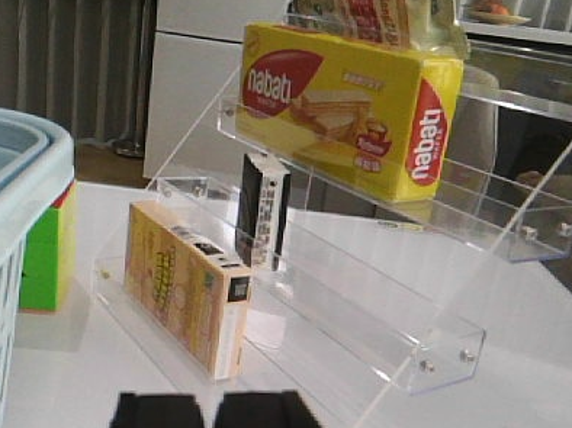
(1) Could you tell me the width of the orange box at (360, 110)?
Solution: 9.2 cm
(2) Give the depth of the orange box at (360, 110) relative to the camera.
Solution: 47.1 cm
